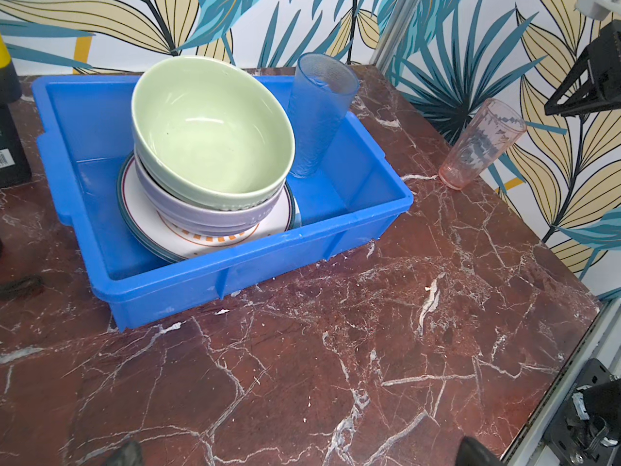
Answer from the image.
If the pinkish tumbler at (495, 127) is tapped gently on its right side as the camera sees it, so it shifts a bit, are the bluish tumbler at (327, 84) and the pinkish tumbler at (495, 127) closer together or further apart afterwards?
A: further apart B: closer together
B: closer together

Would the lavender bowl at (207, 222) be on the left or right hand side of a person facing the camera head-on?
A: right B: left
A: right

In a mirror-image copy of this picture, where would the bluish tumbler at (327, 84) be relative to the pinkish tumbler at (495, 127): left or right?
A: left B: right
B: right

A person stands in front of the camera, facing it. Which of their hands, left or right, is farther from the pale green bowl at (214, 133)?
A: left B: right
A: left

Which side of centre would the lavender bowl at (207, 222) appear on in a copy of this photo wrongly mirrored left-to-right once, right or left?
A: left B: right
B: right

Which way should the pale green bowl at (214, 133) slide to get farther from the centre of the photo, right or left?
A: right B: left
B: left

